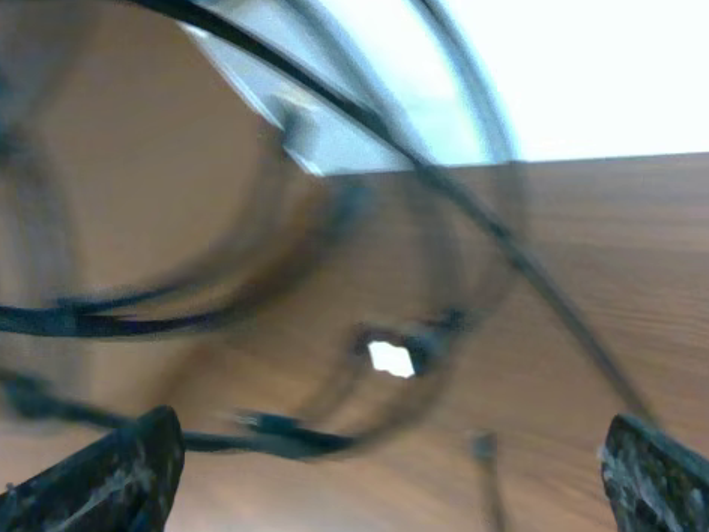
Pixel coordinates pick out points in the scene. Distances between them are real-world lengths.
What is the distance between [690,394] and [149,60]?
3.110 feet

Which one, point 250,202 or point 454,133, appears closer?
point 454,133

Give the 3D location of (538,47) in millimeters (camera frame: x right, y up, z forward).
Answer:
(216, 256, 551)

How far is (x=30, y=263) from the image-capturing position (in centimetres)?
80.4

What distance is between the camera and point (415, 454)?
52.6 centimetres

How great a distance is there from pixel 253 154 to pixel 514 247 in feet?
2.021

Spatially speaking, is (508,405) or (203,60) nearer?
(508,405)

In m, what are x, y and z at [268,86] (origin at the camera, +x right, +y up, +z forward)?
(-0.163, 0.344, 0.948)

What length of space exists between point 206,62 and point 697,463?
1.039m

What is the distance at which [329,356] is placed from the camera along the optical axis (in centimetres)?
71.2

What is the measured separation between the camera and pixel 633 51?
1.606ft

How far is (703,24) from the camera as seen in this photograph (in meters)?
0.430

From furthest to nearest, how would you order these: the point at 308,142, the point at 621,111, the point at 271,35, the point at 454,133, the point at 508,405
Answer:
the point at 308,142 > the point at 271,35 > the point at 454,133 > the point at 621,111 > the point at 508,405

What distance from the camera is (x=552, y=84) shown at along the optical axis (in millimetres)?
583

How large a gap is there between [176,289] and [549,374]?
2.336 feet

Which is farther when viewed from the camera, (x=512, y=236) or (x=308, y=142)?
(x=308, y=142)

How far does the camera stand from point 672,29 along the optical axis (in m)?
0.449

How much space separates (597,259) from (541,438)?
0.708 feet

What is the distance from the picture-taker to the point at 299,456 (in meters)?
0.629

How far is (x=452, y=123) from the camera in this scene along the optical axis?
0.744 metres

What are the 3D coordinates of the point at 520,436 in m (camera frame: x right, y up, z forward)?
(0.163, -0.167, 0.466)

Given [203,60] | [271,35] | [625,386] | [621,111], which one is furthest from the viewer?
[203,60]

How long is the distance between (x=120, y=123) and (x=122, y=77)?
0.263 feet
